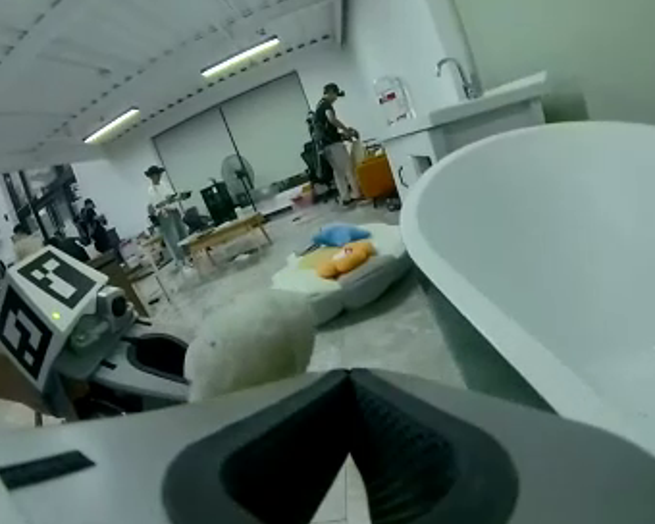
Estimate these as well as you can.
The depth of the spot at pixel [628, 253] is 0.5 metres.
The 3D distance between the spot at pixel [191, 176] and the spot at pixel [276, 4] comes to 3.1 metres.
Between the spot at pixel [191, 176] and the spot at pixel [395, 51], the one lying at greater depth is the spot at pixel [191, 176].
The depth of the spot at pixel [249, 182] is 4.8 metres.
The segment joining the spot at pixel [386, 332] and the spot at pixel [395, 51] has a length of 2.3 metres.
When the spot at pixel [276, 4] and the spot at pixel [386, 332] are compared by distance to the camera, the closer is the spot at pixel [386, 332].
The distance from the camera to the spot at pixel [390, 31] is 2.0 metres.
